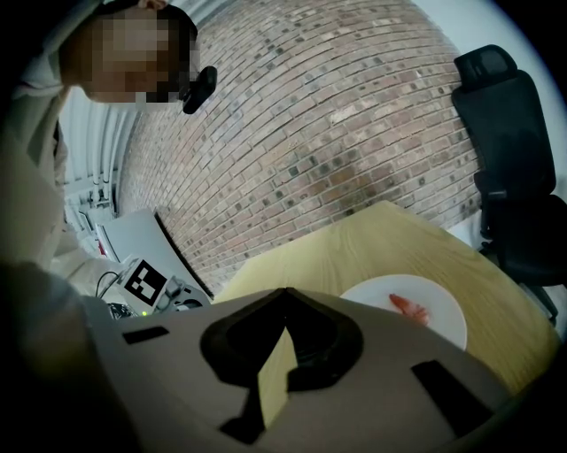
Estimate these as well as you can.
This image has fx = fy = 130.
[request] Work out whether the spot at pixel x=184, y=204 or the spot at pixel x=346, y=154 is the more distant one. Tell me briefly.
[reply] The spot at pixel x=184, y=204, by depth.
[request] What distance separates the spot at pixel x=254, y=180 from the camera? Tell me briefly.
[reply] Depth: 66.8 cm.
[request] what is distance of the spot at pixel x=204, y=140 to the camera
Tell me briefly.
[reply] About 65.0 cm.
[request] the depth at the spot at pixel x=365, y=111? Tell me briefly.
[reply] The spot at pixel x=365, y=111 sits about 41.4 cm away.
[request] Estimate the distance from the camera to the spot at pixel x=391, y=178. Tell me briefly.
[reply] I'd estimate 48.6 cm.
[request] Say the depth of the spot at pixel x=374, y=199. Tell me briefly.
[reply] It's about 54.1 cm away.
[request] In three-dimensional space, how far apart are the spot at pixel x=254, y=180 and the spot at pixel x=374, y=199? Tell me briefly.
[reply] About 59.3 cm, straight-line.
